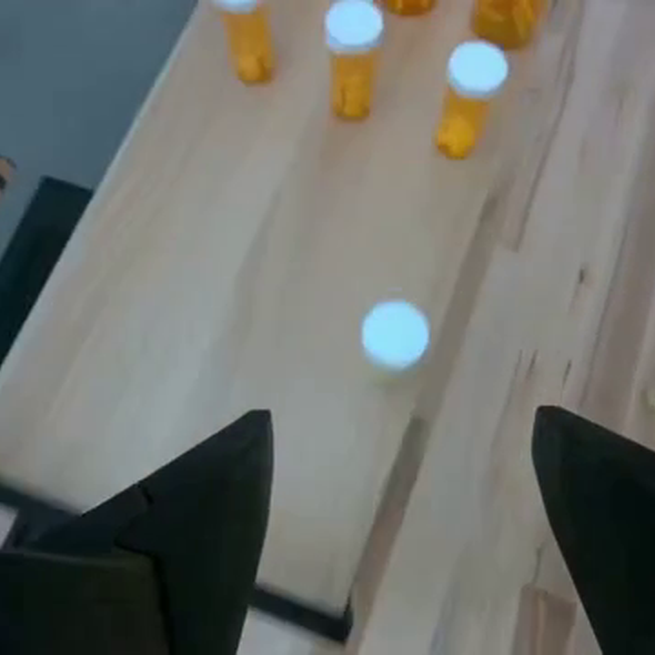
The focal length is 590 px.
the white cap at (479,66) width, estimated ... 2.7 cm
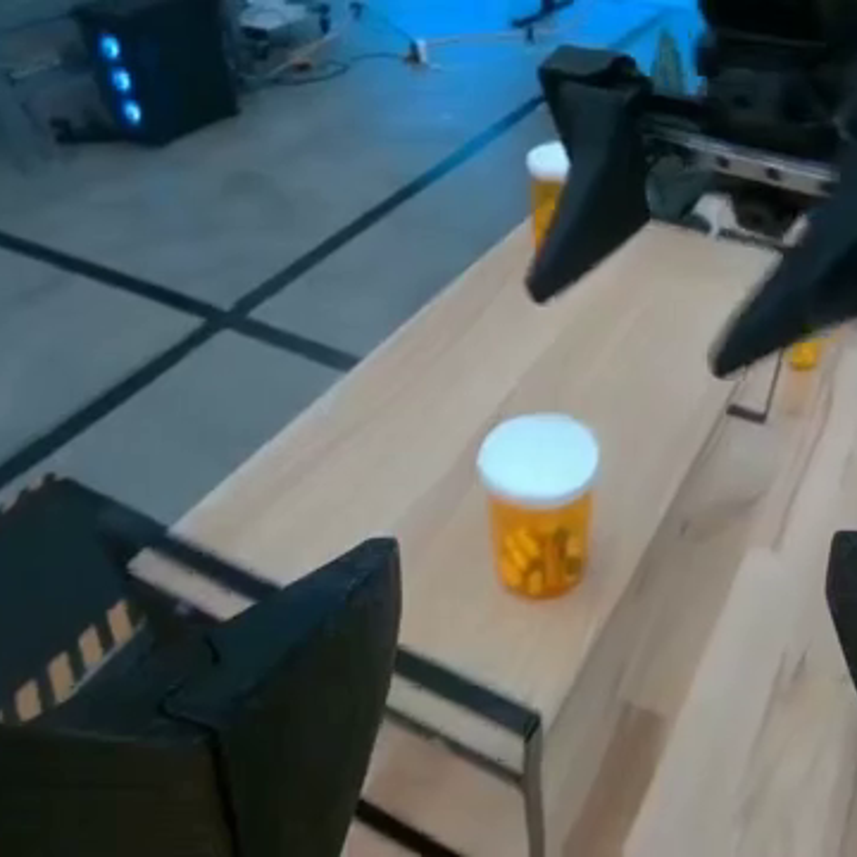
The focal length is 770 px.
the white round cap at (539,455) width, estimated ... 4.5 cm
